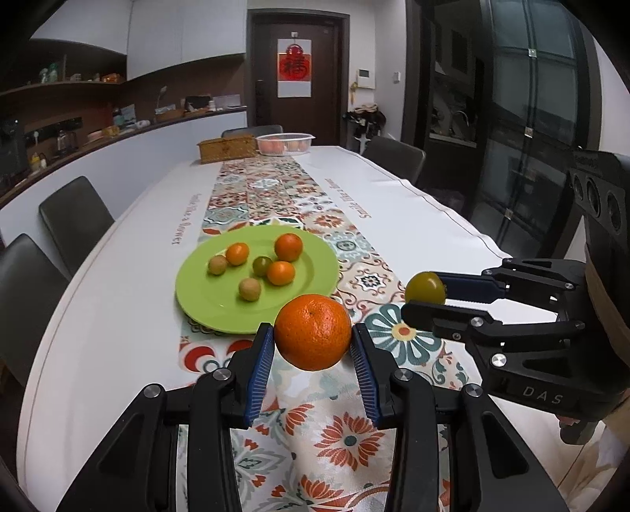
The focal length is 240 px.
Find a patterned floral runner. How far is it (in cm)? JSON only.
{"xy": [276, 197], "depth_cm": 56.0}
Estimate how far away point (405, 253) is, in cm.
37.8
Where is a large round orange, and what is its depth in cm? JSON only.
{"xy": [312, 332], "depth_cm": 10.8}
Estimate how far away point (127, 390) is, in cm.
17.6
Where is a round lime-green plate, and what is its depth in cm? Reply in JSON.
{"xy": [205, 292], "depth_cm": 28.8}
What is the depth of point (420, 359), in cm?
22.3
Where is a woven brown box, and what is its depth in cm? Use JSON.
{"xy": [226, 148], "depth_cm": 91.4}
